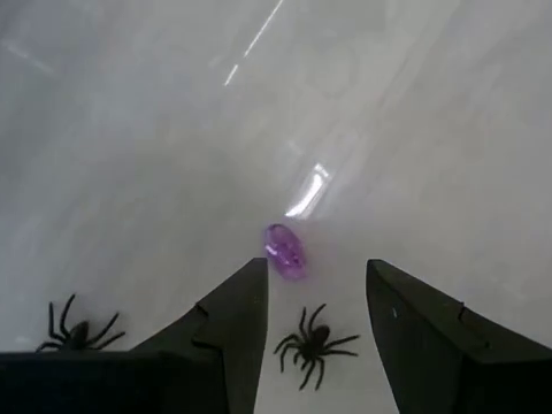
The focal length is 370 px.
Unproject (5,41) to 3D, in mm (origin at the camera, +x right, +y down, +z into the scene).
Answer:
(-98, -60, 136)

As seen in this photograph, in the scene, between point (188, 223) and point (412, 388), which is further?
point (188, 223)

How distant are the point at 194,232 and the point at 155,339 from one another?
8.6cm

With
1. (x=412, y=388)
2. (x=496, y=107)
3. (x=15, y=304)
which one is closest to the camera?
(x=412, y=388)

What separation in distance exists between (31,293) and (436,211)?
0.17 m

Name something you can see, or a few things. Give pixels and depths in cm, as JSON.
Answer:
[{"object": "black spider", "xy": [311, 342], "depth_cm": 15.3}]

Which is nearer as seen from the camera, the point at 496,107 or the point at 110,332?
the point at 110,332

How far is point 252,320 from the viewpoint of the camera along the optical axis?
78 millimetres

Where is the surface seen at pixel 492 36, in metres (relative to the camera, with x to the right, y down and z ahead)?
(0.097, -0.076, 0.163)

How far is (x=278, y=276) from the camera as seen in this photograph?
0.15 meters

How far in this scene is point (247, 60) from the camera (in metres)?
0.15

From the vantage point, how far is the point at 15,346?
0.14 m

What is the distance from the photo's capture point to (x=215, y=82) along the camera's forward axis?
0.482 ft

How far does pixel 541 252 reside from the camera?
0.17 metres

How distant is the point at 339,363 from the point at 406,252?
2.18 inches

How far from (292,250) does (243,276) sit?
61 mm

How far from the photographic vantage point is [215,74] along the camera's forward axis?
5.78 inches

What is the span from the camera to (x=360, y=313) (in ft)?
0.52
